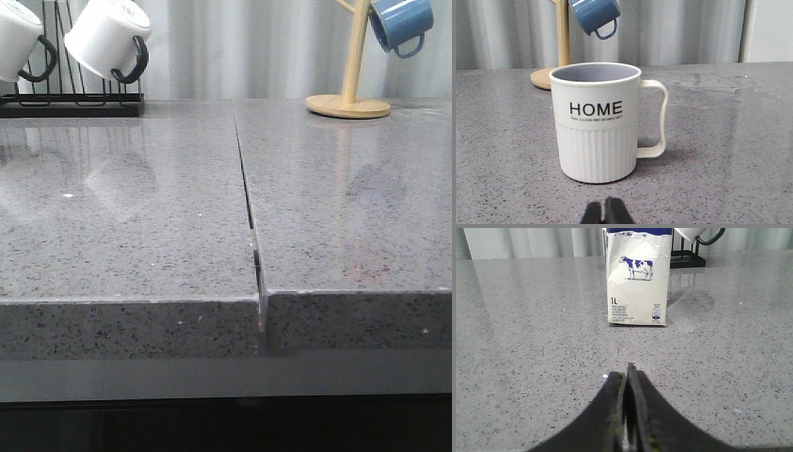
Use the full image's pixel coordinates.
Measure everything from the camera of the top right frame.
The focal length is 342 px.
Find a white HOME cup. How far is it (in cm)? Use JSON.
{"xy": [596, 121], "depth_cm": 28.7}
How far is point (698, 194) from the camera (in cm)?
29.5
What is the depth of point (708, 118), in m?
0.46
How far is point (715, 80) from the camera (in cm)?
62.2
